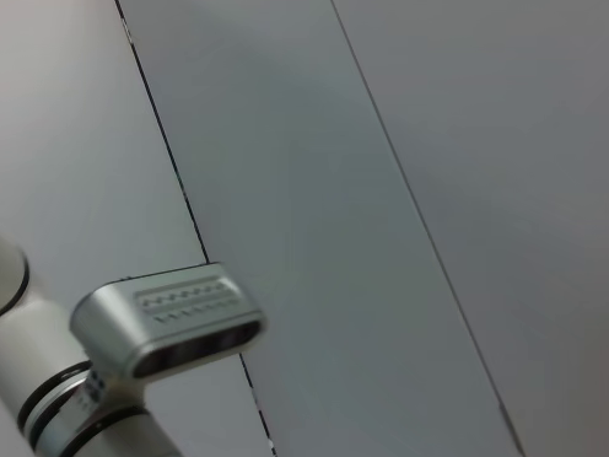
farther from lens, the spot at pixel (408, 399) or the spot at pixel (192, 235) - the spot at pixel (192, 235)
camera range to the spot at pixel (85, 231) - 101.4 centimetres
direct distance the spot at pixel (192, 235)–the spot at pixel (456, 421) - 49.9 centimetres
